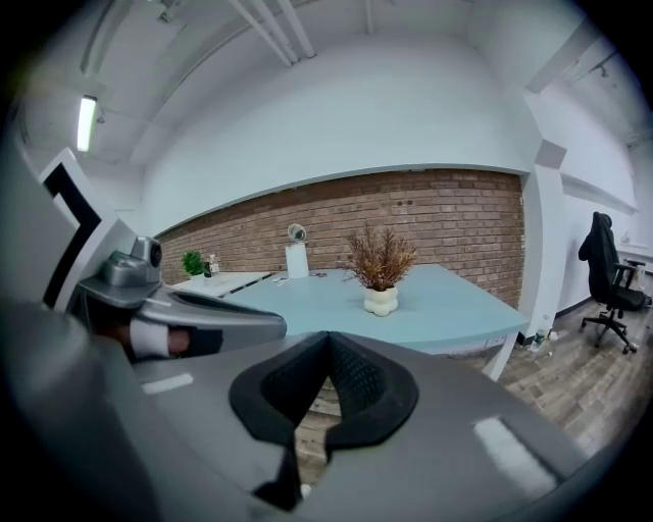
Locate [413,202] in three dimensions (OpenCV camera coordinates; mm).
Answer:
(580, -378, 942)

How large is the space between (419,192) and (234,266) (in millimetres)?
1750

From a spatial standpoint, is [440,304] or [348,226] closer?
[440,304]

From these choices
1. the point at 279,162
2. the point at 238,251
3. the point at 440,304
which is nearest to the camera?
the point at 440,304

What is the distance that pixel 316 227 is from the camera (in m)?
1.144

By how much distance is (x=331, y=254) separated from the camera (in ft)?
3.752

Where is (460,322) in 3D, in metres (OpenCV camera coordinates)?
(0.343, 0.170, 0.311)

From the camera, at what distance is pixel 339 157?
0.908m

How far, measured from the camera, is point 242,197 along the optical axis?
3.769 feet

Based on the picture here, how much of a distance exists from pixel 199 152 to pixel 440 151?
7.367ft

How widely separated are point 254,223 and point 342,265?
33.83 inches

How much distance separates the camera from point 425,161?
769 millimetres

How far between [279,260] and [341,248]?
1.778 ft

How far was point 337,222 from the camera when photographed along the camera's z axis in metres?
1.099

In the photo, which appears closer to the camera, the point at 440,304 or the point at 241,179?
the point at 440,304

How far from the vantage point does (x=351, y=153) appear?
883 millimetres

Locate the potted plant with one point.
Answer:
[381,270]

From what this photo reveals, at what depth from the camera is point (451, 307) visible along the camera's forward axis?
0.392 meters
